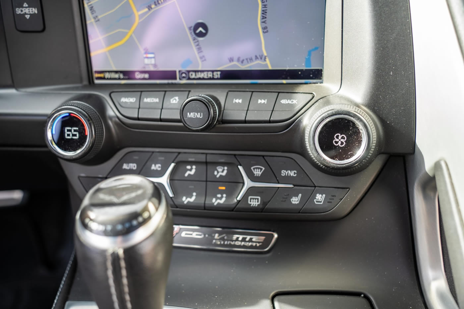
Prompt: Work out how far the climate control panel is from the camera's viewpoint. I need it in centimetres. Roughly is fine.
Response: Approximately 40 cm.

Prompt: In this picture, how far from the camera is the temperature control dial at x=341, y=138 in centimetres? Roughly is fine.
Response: Approximately 36 cm.

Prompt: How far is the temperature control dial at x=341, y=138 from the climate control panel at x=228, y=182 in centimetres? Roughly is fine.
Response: Approximately 9 cm.

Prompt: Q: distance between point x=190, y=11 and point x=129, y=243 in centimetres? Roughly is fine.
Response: Approximately 20 cm.

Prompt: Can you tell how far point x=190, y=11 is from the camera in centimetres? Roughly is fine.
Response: Approximately 40 cm.

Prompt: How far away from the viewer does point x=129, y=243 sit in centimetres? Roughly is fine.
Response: Approximately 27 cm.

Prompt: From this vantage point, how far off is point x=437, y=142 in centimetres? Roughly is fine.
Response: Approximately 35 cm.

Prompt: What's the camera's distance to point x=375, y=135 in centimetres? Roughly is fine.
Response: Approximately 36 cm.

